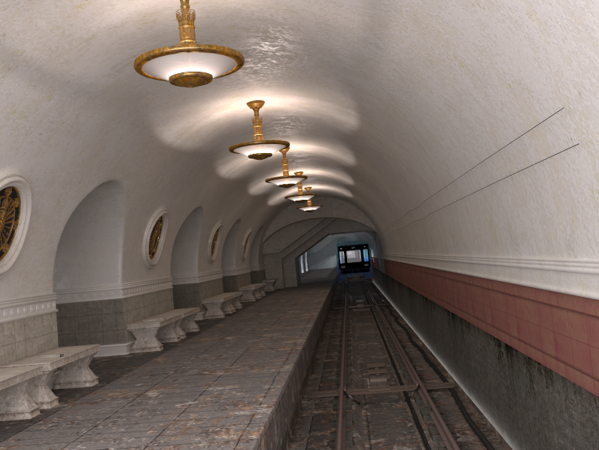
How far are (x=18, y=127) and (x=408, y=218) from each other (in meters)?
10.1

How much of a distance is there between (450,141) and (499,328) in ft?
7.05

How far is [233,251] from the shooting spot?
23.6 metres

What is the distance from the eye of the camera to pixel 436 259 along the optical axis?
11.9 metres

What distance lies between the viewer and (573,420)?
550 centimetres

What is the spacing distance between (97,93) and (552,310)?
5490 mm

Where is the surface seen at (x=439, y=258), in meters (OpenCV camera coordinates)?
(2.45, 0.58, 11.76)

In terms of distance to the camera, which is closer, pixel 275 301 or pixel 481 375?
pixel 481 375

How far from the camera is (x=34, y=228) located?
326 inches

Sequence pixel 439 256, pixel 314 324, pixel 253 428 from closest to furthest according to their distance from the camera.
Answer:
pixel 253 428, pixel 439 256, pixel 314 324

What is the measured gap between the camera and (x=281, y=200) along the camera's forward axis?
26565 mm

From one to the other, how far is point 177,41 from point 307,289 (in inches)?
866

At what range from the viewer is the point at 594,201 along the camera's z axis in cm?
418

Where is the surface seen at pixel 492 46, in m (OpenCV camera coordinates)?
(1.34, -1.23, 4.62)

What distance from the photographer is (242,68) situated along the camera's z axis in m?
8.96

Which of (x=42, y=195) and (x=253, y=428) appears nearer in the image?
(x=253, y=428)

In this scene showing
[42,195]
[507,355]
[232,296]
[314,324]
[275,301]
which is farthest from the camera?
[275,301]

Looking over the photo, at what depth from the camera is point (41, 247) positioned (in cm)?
858

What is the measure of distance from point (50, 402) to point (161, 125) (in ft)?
14.8

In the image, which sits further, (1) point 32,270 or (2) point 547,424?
(1) point 32,270

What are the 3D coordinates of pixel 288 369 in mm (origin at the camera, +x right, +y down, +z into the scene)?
(-141, 1844, 8552)

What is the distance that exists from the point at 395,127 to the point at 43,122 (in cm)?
473

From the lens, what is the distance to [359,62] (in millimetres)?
7550
